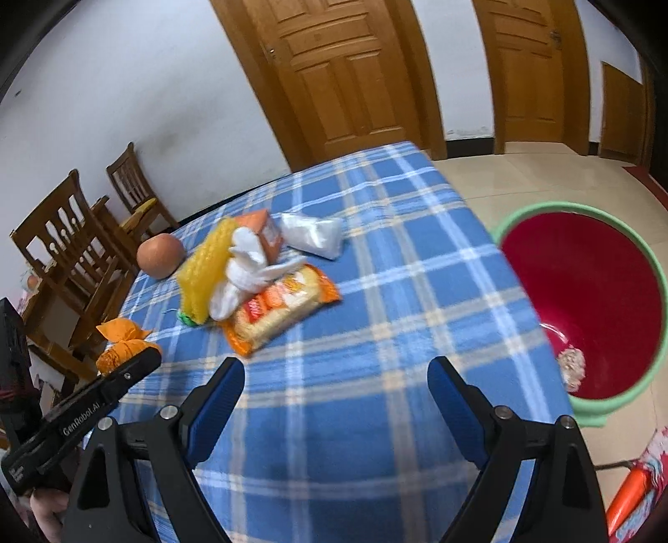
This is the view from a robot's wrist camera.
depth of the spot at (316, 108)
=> Approximately 133.9 centimeters.
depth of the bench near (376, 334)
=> Approximately 17.5 centimeters.
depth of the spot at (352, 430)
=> Approximately 13.9 centimeters.
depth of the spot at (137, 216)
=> Approximately 128.2 centimeters.
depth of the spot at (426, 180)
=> Approximately 26.9 centimeters.
